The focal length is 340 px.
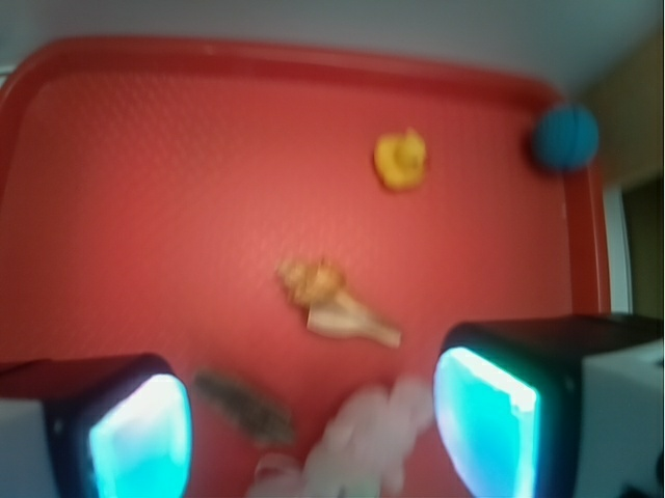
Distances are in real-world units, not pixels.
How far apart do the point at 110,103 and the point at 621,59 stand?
334 millimetres

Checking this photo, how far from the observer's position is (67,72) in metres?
0.22

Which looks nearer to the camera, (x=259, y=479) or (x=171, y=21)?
(x=259, y=479)

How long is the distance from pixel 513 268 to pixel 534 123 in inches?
4.25

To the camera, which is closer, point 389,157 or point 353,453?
point 353,453

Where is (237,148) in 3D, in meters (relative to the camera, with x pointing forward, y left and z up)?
(0.217, 0.050, 0.067)

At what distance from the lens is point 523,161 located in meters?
0.23

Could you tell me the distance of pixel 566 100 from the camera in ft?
0.76

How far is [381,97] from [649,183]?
0.674ft

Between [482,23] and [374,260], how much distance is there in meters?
0.17

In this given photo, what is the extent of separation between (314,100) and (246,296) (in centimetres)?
13.6

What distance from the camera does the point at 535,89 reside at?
228 mm

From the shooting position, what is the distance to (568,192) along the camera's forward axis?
0.23 metres

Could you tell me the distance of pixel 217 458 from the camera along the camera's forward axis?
0.610 feet

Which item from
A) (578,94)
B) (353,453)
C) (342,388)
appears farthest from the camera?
(578,94)

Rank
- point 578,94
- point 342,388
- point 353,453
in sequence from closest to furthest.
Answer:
point 353,453 → point 342,388 → point 578,94

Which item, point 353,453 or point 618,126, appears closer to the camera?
point 353,453

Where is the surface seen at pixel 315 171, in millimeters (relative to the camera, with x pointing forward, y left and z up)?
(218, 0, 52)

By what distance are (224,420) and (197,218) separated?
119 millimetres

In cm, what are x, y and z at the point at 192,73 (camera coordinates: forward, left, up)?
(22.2, 8.2, 12.1)

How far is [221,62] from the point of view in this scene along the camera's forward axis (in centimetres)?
21.9

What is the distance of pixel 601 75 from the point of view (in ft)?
0.69

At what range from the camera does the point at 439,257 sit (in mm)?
214
